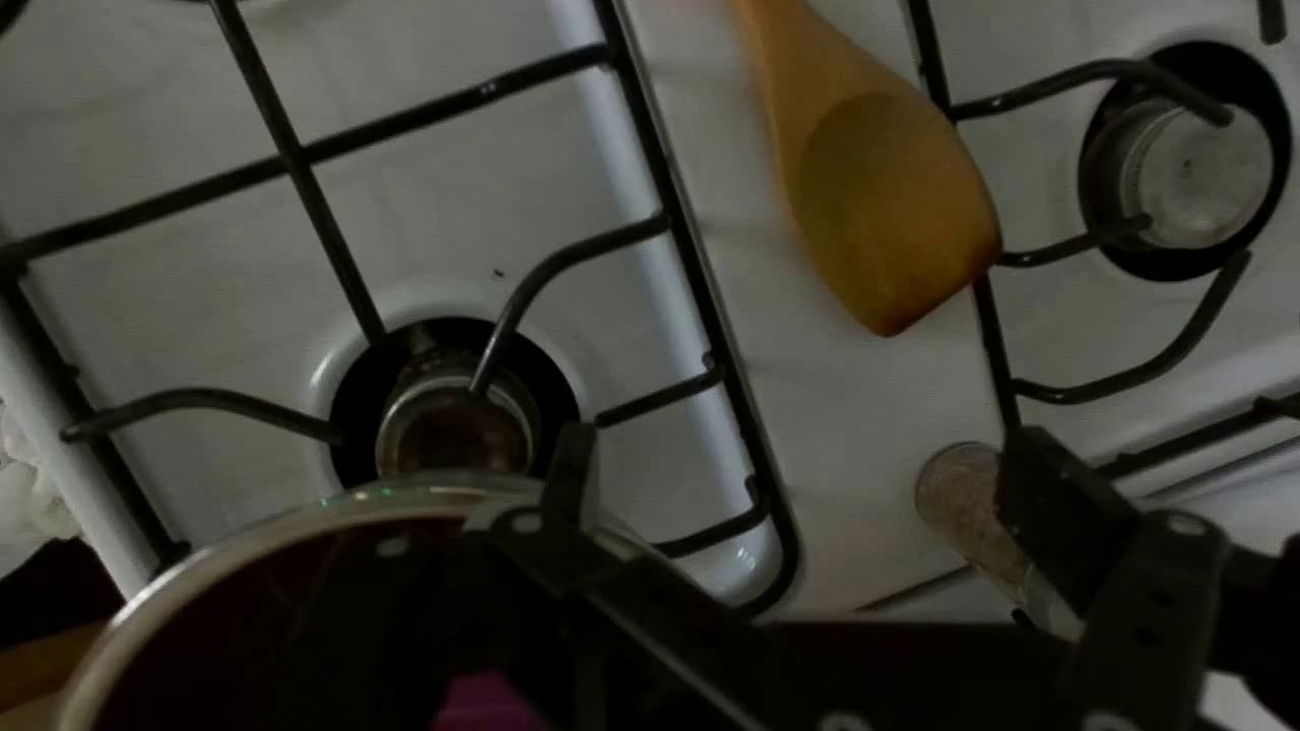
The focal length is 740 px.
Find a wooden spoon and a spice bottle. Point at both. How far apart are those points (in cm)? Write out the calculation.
Wooden spoon: at (884, 204), depth ≈ 27.2 cm
Spice bottle: at (960, 508), depth ≈ 28.2 cm
Gap in the image plane ≈ 11.7 cm
Depth gap = 28.2 − 27.2 = 1.0 cm
Distance = √(gap in the image plane² + depth gap²) = √(11.7² + 1.0²) = 11.7 cm
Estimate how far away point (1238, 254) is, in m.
0.282
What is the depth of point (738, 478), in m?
0.318
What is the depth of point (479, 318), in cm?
29.9
